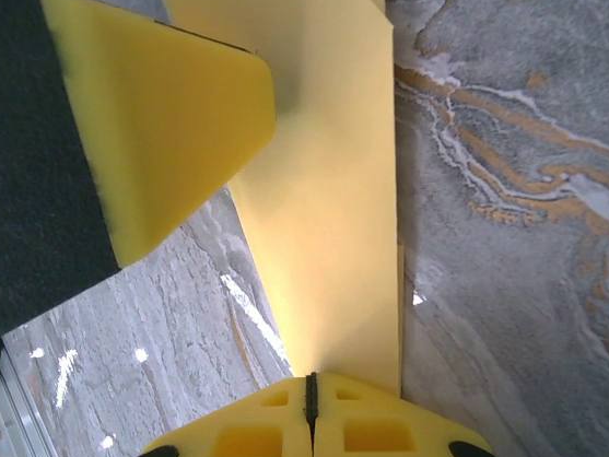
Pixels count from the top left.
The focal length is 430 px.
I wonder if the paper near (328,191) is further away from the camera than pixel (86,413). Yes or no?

No

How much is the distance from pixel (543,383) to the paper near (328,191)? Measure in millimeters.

49 mm

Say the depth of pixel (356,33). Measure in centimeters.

8 cm

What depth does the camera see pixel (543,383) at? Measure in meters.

0.07 m

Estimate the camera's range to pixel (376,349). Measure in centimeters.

8 cm

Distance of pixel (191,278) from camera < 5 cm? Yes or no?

No

